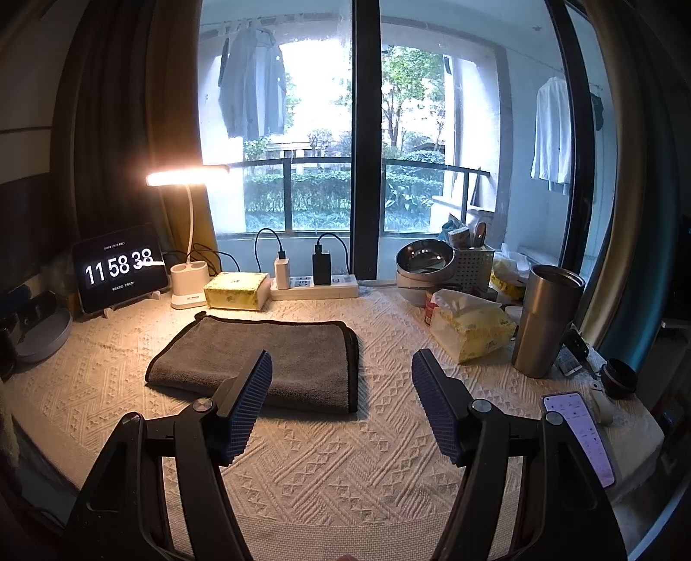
Compared with the yellow tissue box at (x=236, y=290), is pixel (x=543, y=214) closer to the camera? no
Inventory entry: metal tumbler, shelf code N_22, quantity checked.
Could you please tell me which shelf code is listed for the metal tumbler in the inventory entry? The shelf code listed for the metal tumbler is N_22.
In the actual world, the lit desk lamp at (x=188, y=285) is how far from the yellow tissue box at (x=236, y=290)? 0.145 m
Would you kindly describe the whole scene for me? A table covered with a pale cloth stands in front of large glass doors, with a folded towel, a lamp, tissues, a tumbler and a phone on it. Two black gripper arms reach in from the bottom of the view. Beyond the glass, clothes hang on a balcony with greenery outside.
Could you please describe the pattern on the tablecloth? The tablecloth has a raised, woven-looking pattern of zigzags and other geometric shapes.
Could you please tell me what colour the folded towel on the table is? Dark grey or brownish grey
Is the camera more than 0.99 m away from the tablet clock at (x=119, y=268)? no
